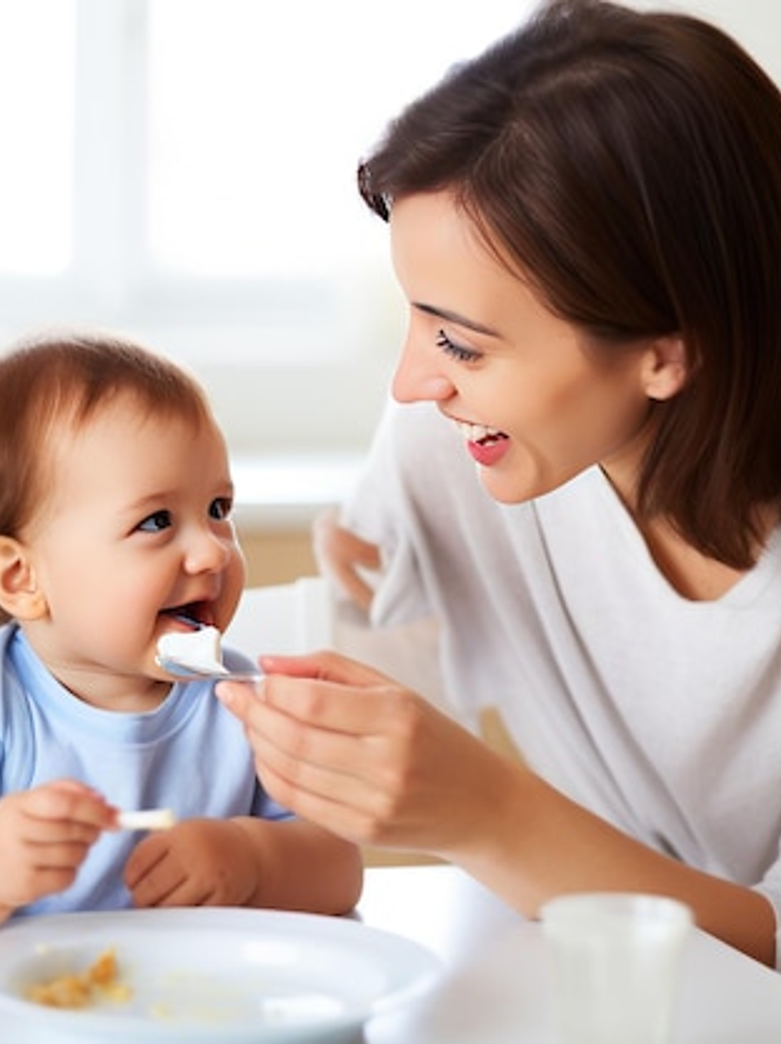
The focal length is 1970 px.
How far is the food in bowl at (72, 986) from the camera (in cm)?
99.7
